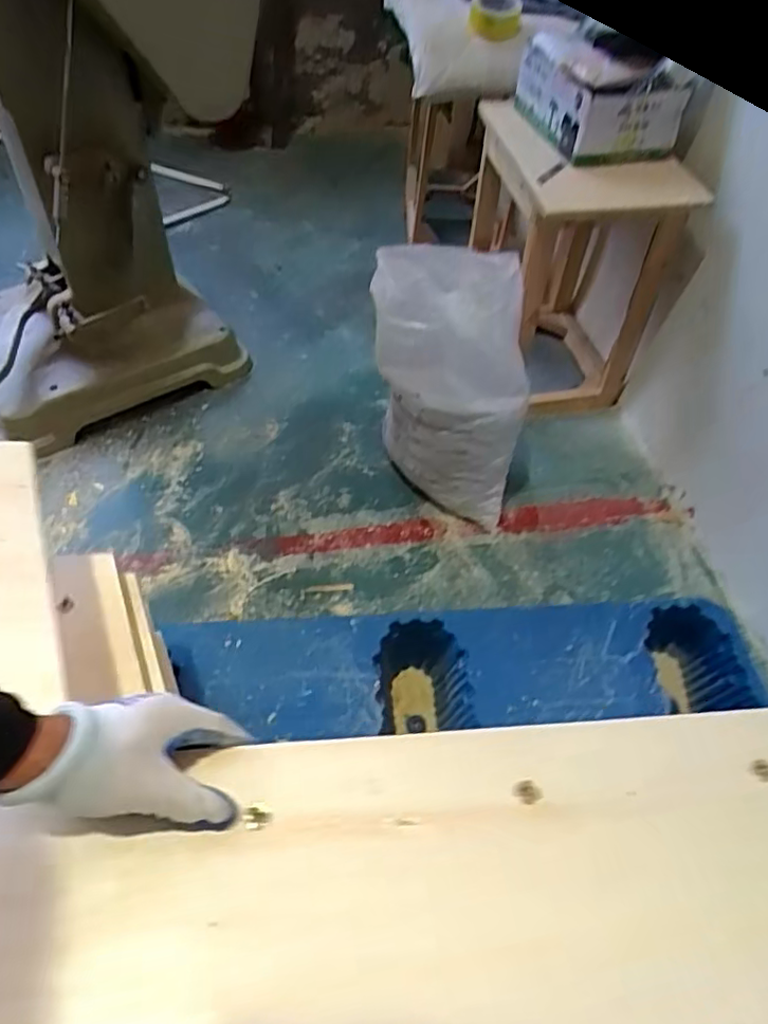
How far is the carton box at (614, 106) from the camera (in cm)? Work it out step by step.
Endpoints: (517, 77), (677, 137)
Real span ≈ 31.8 cm
Span in pixels = √((677 − 517)² + (137 − 77)²) = 171 px
Focal length ≈ 640 px
Depth = focal length × real span ÷ span in pixels = 640 × 31.8 ÷ 171 = 119.0 cm
